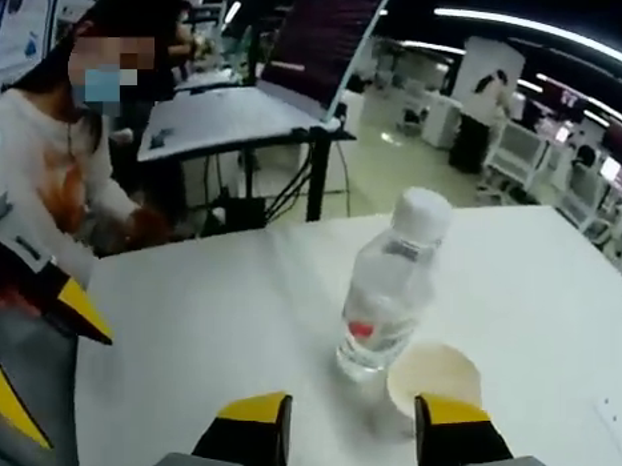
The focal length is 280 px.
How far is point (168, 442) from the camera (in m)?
0.165
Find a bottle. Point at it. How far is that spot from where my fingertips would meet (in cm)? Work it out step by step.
Where the fingertips would meet: at (369, 377), depth ≈ 12.8 cm
Bottle: at (389, 290), depth ≈ 17.3 cm
Forward = object depth - fingertip depth = 17.3 - 12.8 = 4.5 cm
Right of the fingertips ≈ 1.6 cm
Down from the fingertips ≈ -3.7 cm
Distance = sqrt(forward^2 + right^2 + down^2) = sqrt(4.5^2 + 1.6^2 + (-3.7)^2) = 6.0 cm
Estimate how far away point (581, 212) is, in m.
1.783
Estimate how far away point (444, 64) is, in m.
3.466
